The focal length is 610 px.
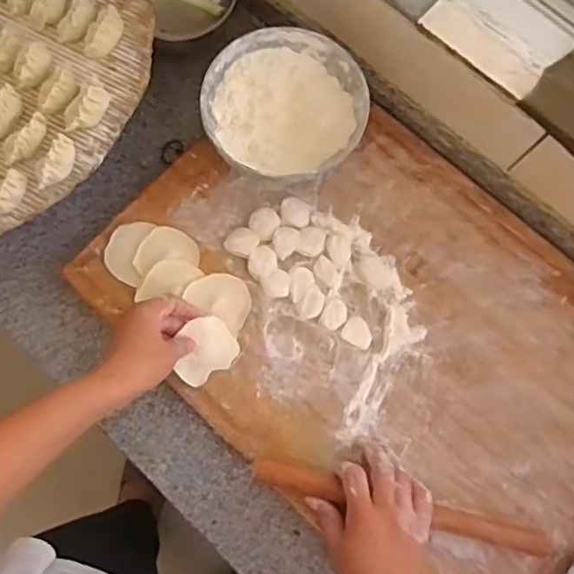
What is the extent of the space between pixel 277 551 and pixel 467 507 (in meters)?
0.191

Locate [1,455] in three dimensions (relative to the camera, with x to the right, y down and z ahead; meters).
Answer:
(-0.212, 0.125, 0.436)

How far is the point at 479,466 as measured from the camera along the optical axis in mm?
629

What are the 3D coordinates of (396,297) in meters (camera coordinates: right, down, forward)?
(0.113, 0.011, 0.665)

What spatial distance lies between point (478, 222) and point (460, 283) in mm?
72

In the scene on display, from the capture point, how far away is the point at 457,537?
2.007 feet

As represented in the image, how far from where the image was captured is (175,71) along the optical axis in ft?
2.362

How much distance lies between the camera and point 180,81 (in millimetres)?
724

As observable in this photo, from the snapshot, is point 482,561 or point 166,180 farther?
point 166,180

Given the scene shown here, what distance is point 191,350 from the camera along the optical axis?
23.98 inches

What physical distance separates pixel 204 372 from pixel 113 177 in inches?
10.20

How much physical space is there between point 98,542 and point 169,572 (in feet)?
0.633

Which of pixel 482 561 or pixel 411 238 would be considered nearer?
pixel 482 561

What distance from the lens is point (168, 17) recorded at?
0.720 m

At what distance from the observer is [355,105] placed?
2.145 ft

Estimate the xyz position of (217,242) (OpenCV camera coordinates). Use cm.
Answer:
(-7.8, -4.9, 66.7)

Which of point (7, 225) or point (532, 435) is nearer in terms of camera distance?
point (7, 225)

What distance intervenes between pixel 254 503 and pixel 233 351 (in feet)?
0.511

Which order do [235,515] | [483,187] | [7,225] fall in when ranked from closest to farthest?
[7,225] → [235,515] → [483,187]

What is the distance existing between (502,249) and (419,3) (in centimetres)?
26.8

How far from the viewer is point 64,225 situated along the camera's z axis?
67.7cm

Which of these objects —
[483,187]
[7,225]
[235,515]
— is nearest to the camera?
[7,225]

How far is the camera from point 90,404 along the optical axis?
1.593 feet
